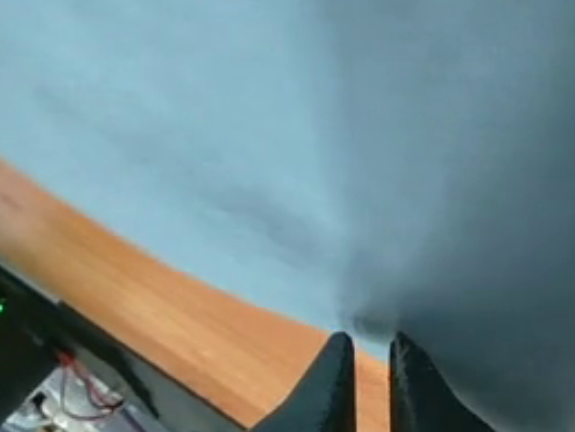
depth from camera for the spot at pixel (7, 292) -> Along the camera's viewing axis, the spot at pixel (7, 292) is 0.541 metres out.
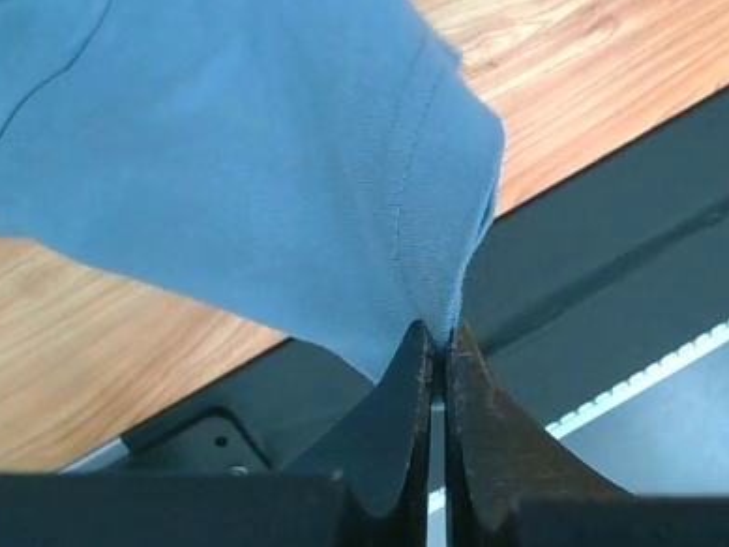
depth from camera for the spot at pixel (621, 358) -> Along the camera's viewing axis, the spot at pixel (621, 358) is 0.385 metres out.
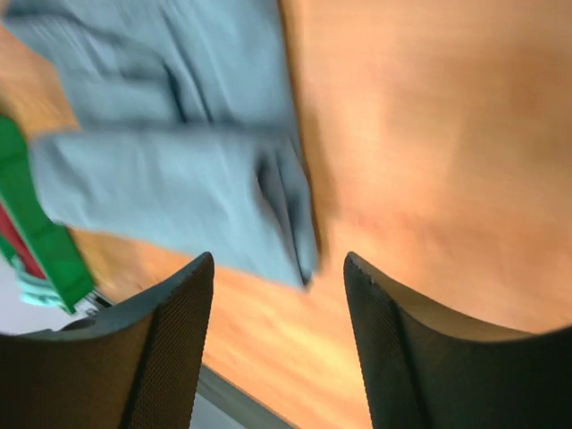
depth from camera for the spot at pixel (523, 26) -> Along the camera's viewing axis, the spot at pixel (523, 26) is 0.127 metres out.
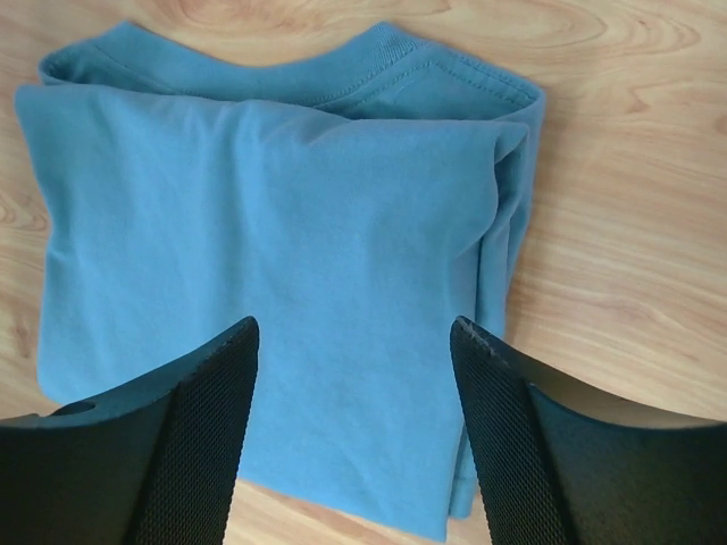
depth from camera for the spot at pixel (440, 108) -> Along the camera's viewing axis, the spot at pixel (440, 108) is 0.191 metres out.
